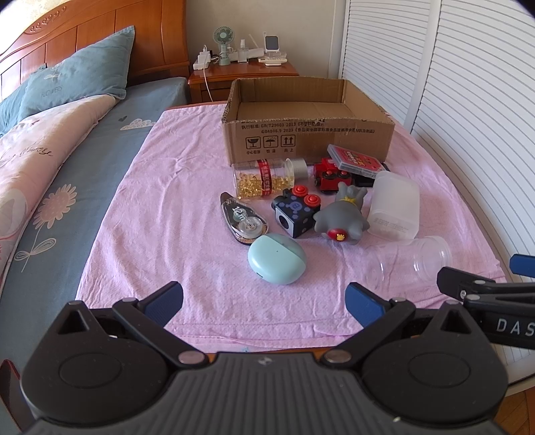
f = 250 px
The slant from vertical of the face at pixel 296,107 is 89°.
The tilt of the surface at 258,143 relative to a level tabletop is 90°.
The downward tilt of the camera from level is 48°.
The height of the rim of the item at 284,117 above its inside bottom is 6.6 centimetres.
